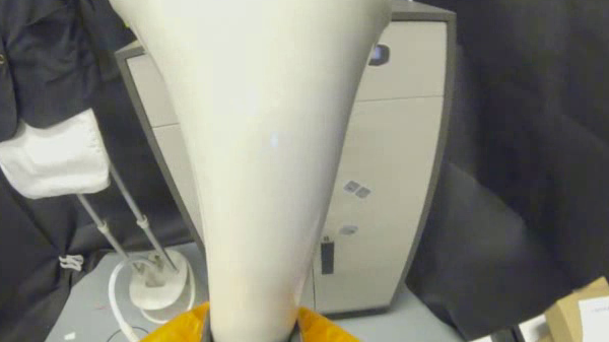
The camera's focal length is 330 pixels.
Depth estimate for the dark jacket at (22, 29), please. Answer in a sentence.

Looking through the camera, the dark jacket at (22, 29) is about 15.2 in away.

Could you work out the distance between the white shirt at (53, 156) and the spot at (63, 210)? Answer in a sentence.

In the real scene, the white shirt at (53, 156) and the spot at (63, 210) are separated by 32.2 in, point to point.

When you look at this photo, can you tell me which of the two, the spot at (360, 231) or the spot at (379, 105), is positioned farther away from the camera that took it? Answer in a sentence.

Of the two, the spot at (360, 231) and the spot at (379, 105), the farther is the spot at (360, 231).

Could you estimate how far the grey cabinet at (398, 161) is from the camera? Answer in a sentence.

The camera depth at the grey cabinet at (398, 161) is 22.5 in.

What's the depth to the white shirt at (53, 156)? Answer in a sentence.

The camera is separated from the white shirt at (53, 156) by 21.2 in.

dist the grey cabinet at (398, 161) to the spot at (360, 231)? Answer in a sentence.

The distance from the grey cabinet at (398, 161) to the spot at (360, 231) is 7.6 in.

